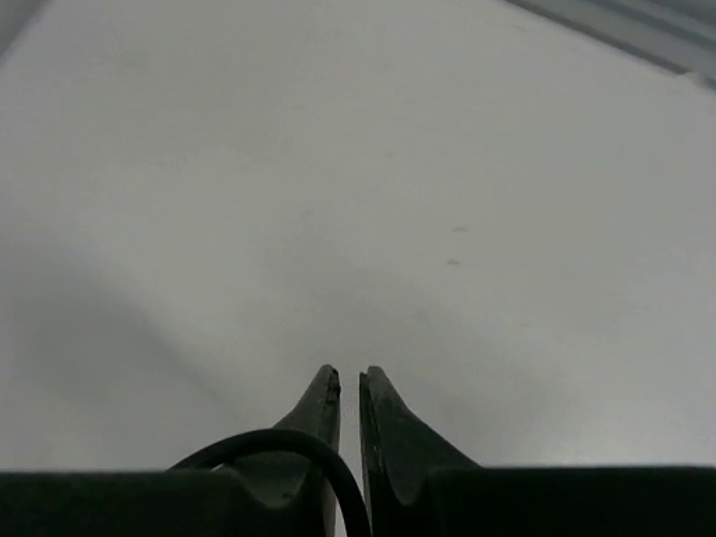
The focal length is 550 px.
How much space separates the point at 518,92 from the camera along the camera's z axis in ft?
1.425

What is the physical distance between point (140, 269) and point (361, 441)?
45.1 cm

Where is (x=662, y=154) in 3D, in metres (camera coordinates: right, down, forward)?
(0.214, -0.080, 0.388)

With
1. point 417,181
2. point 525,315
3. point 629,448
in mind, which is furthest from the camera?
point 417,181

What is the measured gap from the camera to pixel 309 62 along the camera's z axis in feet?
1.652

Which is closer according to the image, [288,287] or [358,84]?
[288,287]

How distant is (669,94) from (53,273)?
54.8 centimetres

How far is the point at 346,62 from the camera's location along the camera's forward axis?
0.492 m

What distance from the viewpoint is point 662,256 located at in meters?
0.368

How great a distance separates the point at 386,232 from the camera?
1.421 feet

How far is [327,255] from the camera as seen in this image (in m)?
0.443

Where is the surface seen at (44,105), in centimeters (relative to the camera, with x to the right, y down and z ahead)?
(-33.8, -17.5, 59.3)

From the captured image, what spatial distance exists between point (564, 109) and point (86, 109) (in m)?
0.466

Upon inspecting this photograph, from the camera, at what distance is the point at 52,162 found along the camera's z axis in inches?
22.28

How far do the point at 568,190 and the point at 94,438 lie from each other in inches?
17.02

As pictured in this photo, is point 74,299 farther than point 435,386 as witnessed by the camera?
Yes

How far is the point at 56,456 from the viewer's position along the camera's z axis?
46.5 cm
